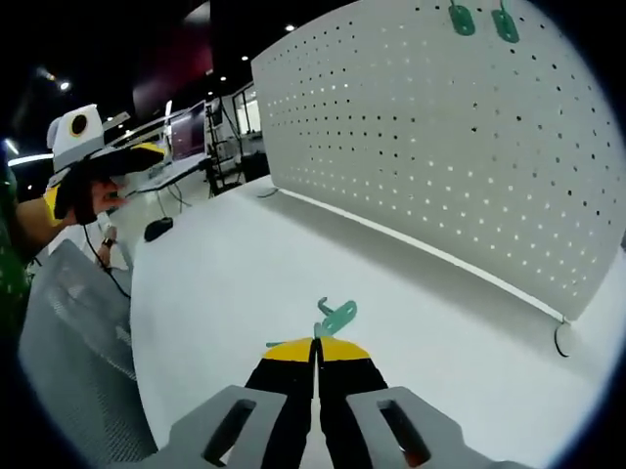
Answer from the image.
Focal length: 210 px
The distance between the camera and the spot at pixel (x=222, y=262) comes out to 312 millimetres.
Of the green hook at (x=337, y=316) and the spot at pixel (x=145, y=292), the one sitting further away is the spot at pixel (x=145, y=292).
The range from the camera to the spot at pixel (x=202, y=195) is 3232 millimetres.
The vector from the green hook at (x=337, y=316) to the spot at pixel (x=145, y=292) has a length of 330 millimetres.
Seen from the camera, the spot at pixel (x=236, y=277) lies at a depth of 280 millimetres.
